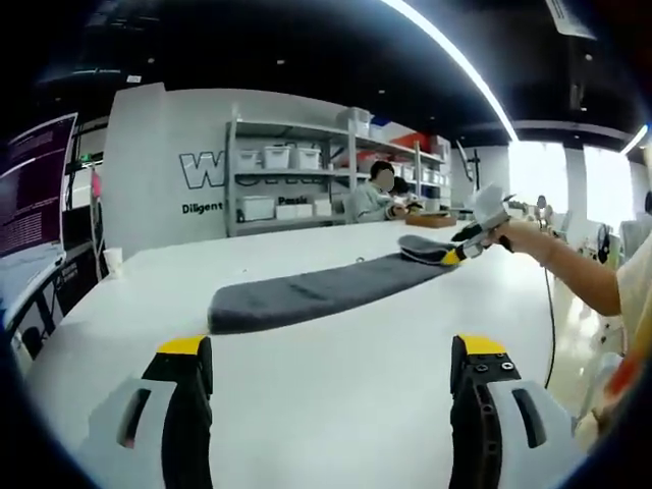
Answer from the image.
**Question:** Quick sanity check: the point at (166, 252) more than 1.6 m out from the camera?
**Answer:** no

**Question:** Which is the more distant of the point at (435, 201) and the point at (434, 264)?
**Answer:** the point at (435, 201)

**Question:** Compute the depth of the point at (285, 250) in camera coordinates. (in metres)
**Answer:** 0.747 m

**Question:** Could you check which is nearer to the camera, the point at (446, 134) or the point at (490, 328)?
**Answer:** the point at (490, 328)

